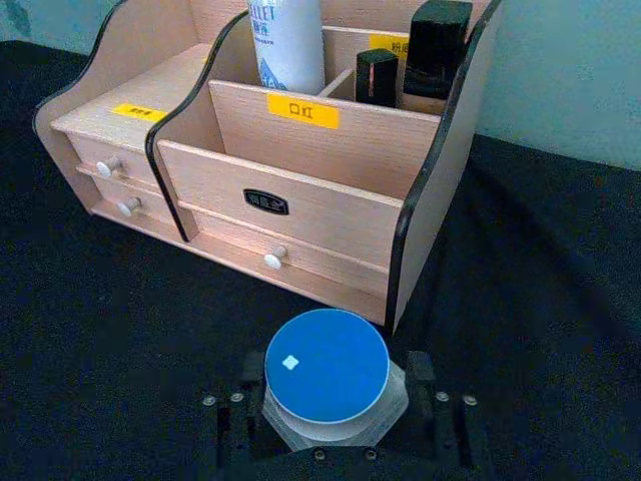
closer: the wooden box located at column 300, row 151 or the blue-lid jar located at column 327, row 365:
blue-lid jar
which nearer the point at column 547, row 375 vs the black desk located at column 111, row 331:
point at column 547, row 375
shallower of the point at column 366, row 209 and the point at column 84, row 144:
point at column 366, row 209
sensor-to-point at column 613, row 89 distance (centimetres):
31.6
